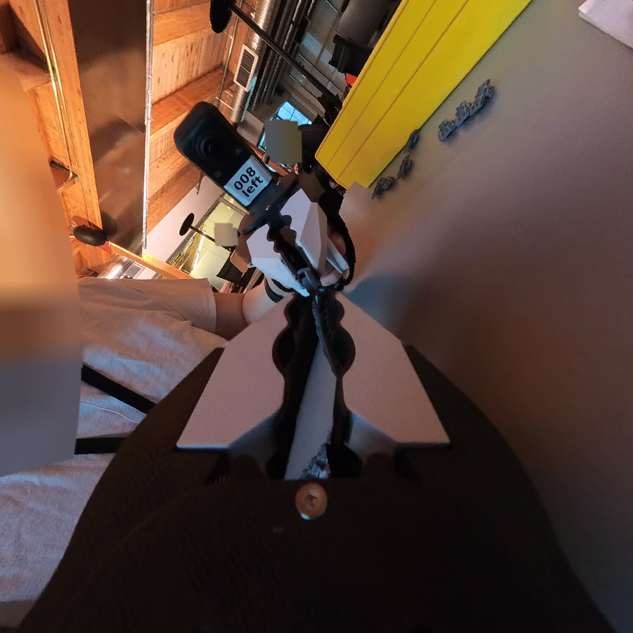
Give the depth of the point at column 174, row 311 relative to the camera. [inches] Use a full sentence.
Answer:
The camera is separated from the point at column 174, row 311 by 15.9 inches.
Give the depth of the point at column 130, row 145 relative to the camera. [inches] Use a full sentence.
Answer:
The camera is separated from the point at column 130, row 145 by 136.2 inches.
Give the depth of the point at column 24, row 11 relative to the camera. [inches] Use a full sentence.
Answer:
The camera is separated from the point at column 24, row 11 by 85.5 inches.
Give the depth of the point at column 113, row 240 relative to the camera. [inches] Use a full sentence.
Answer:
The camera is separated from the point at column 113, row 240 by 171.5 inches.
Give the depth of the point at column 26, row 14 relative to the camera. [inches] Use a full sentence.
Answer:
The camera is separated from the point at column 26, row 14 by 85.9 inches.
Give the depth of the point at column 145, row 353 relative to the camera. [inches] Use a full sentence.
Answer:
The camera is separated from the point at column 145, row 353 by 13.1 inches.
